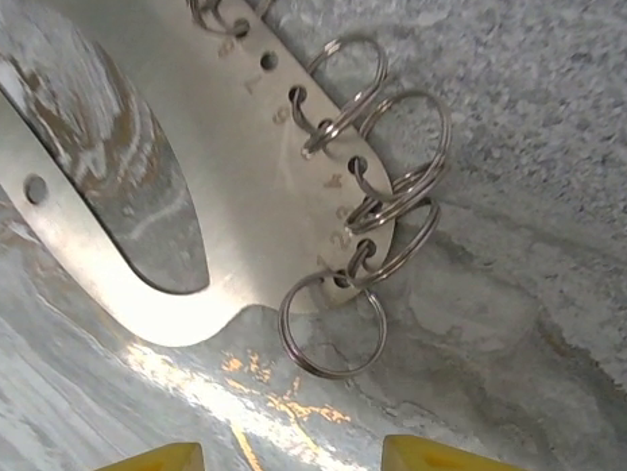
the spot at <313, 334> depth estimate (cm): 12.0
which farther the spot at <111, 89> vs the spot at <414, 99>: spot at <111, 89>
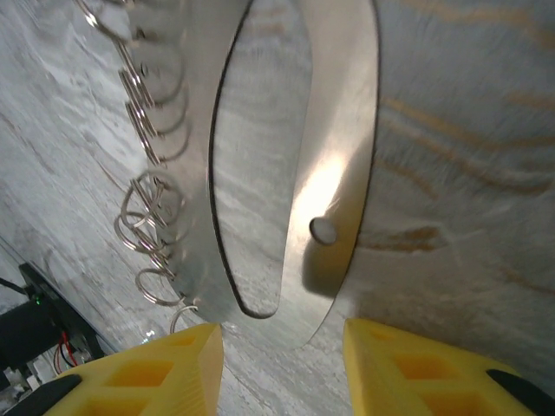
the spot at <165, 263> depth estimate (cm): 15.8
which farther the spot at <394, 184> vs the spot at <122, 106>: spot at <122, 106>
